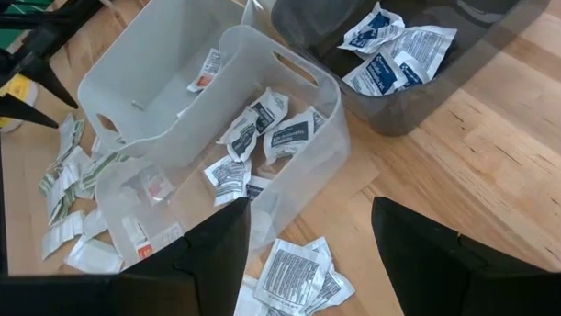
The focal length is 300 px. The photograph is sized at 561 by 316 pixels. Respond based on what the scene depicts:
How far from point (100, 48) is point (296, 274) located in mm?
513

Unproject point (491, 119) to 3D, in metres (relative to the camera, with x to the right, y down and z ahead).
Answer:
(0.159, -0.029, 0.220)

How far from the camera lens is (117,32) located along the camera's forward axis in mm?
512

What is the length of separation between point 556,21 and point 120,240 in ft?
1.25

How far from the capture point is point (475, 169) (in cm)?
21.3

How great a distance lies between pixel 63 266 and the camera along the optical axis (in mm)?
359

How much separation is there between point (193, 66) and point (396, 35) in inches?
9.67

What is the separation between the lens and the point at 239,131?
0.990ft

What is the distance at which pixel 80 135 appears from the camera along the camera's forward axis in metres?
0.44

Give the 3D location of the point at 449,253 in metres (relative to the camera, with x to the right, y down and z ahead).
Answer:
(0.037, 0.021, 0.064)

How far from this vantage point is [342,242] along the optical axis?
235 millimetres

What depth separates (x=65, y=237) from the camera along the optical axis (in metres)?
0.37

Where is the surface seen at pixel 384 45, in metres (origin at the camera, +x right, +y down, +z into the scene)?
(0.092, -0.100, 0.263)

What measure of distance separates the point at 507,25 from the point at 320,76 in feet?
0.44

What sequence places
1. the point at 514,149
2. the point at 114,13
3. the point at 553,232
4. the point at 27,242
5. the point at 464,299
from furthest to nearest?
the point at 114,13 → the point at 27,242 → the point at 514,149 → the point at 553,232 → the point at 464,299

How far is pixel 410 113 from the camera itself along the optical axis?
0.21 m

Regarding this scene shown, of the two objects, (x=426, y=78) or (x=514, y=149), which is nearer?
(x=514, y=149)

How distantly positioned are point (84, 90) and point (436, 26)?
351mm

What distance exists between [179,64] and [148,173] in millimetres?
157

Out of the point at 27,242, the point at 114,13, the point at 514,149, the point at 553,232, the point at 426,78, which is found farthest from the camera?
the point at 114,13

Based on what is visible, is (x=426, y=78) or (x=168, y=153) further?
(x=168, y=153)

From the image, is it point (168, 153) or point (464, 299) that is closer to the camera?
point (464, 299)

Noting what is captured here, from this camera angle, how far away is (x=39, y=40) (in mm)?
386
